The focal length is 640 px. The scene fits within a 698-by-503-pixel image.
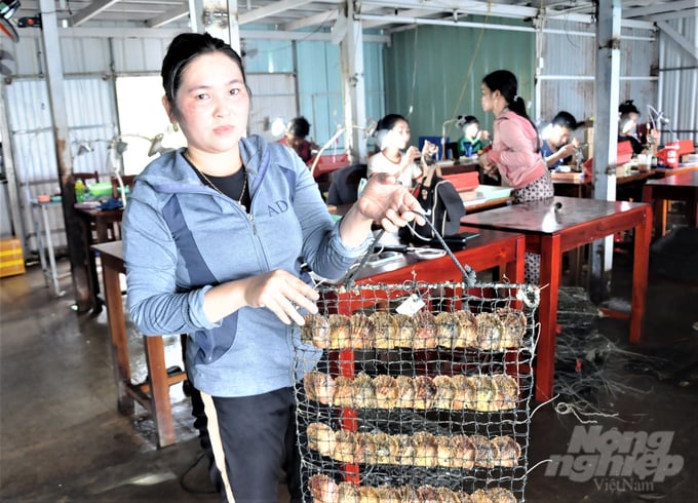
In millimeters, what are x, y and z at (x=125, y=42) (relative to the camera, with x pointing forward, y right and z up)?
(9117, -3201, 2995)

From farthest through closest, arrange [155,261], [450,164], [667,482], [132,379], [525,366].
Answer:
[450,164] → [132,379] → [525,366] → [667,482] → [155,261]

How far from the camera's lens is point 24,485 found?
111 inches

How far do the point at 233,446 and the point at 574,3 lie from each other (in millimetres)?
9282

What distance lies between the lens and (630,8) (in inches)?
412

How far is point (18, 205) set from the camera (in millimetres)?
8125

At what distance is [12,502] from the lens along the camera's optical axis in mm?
2680

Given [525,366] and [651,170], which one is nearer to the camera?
[525,366]

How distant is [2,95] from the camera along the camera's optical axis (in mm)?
7812

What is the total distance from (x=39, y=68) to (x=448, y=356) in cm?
725

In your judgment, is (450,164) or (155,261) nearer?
(155,261)

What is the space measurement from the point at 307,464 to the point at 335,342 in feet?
1.02

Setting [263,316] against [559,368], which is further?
[559,368]

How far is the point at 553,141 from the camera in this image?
659 cm

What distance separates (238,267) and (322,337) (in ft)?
0.82

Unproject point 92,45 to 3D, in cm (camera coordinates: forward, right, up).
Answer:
(880, -354, 285)

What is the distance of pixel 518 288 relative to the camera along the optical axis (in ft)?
4.33

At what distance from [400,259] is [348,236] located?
1.32 meters

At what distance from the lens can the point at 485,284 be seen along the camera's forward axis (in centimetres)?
122

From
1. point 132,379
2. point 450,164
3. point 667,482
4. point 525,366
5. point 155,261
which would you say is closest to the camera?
point 155,261

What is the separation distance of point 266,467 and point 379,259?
1.36 metres

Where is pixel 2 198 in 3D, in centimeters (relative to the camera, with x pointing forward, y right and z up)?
(803, -438, 67)

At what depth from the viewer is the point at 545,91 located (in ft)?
34.7
